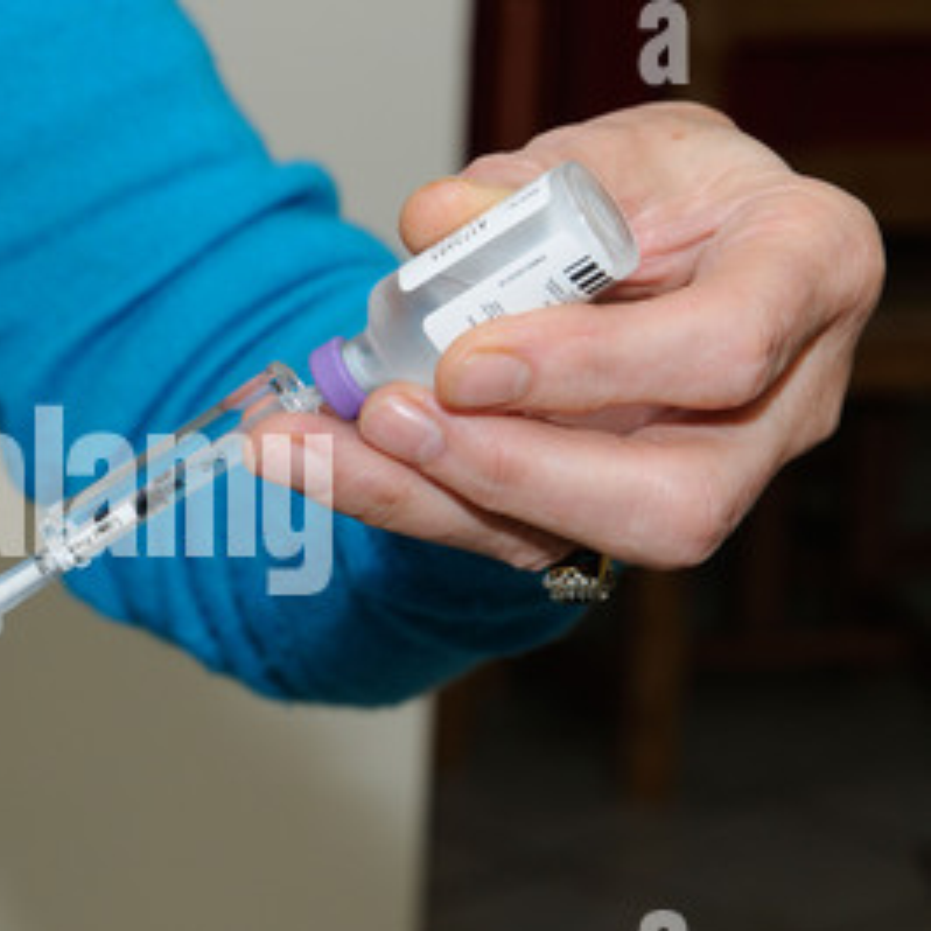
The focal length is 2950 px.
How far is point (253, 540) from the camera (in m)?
0.545
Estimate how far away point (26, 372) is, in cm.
57.9
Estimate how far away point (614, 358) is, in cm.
42.4
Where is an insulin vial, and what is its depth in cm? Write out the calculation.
Location: (481, 281)
Opposite edges: (316, 383), (614, 204)
Size in the image = √((614 - 316)² + (383 - 204)²) = 348 px
True size ≈ 5.1 cm
Depth = focal length · true size / size in the image = 2950 · 5.1 / 348 = 43.2 cm
